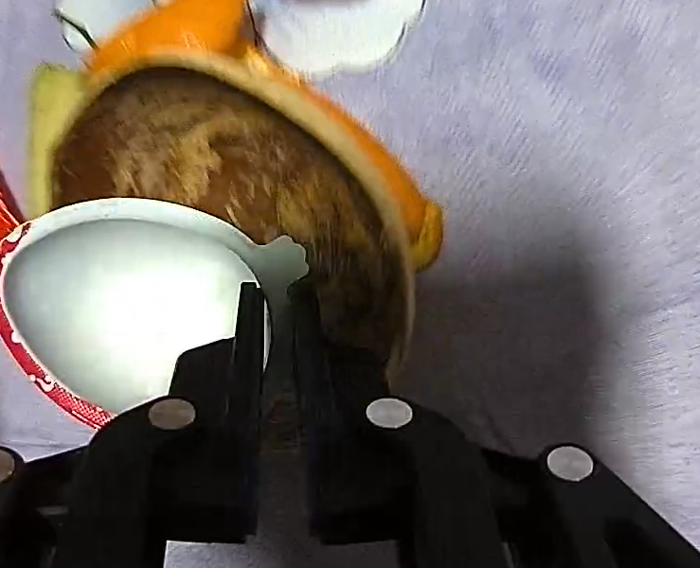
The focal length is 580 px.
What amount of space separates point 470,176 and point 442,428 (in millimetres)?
87

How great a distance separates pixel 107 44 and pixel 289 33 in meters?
0.058

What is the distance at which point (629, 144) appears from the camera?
137mm

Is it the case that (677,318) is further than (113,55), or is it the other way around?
(113,55)

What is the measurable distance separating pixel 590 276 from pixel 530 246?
0.70 inches

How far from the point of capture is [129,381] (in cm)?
12.4

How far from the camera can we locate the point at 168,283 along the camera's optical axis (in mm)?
123

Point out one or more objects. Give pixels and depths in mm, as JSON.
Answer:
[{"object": "brown coconut-shell bowl", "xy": [228, 153], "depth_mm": 149}, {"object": "white foil lid", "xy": [124, 305], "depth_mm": 123}]

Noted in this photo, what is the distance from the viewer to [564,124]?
0.143 metres

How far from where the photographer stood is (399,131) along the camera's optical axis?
15.8 cm

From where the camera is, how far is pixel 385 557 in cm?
15.3

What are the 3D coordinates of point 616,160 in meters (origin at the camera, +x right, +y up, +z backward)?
(0.070, 0.029, -0.138)

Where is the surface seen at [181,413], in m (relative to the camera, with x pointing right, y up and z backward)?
(-0.023, -0.019, -0.079)

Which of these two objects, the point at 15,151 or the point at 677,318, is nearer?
the point at 677,318

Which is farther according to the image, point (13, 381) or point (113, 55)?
point (13, 381)

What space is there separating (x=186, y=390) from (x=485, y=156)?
100mm

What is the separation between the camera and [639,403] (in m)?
0.133

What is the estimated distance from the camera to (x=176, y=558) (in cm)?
17.4
